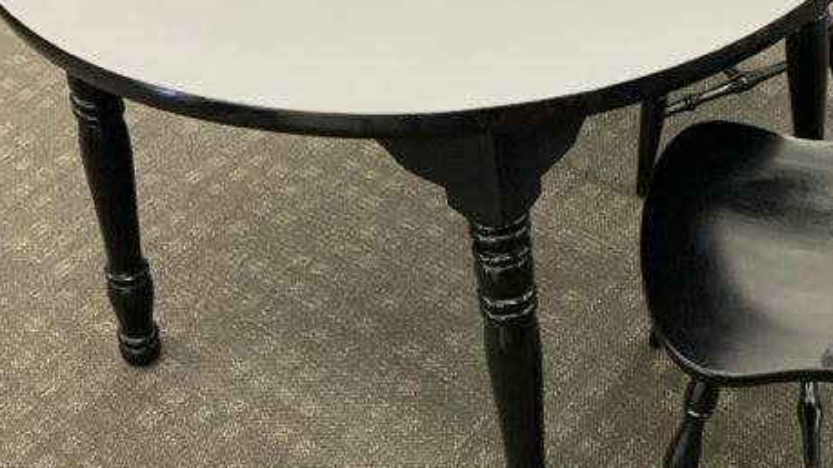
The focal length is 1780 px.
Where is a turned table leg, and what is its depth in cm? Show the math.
Pixel: (115, 215)
Edge pixels: (82, 81), (144, 361)
Apparent size = √((144 - 82)² + (361 - 81)²) = 287 px
Actual size ≈ 37.8 cm
Depth = focal length · actual size / apparent size = 1780 · 37.8 / 287 = 234.4 cm
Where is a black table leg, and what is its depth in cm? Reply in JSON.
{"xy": [504, 306], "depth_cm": 191.4}
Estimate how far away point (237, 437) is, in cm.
240.4
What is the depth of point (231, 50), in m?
1.778
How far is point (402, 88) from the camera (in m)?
1.730
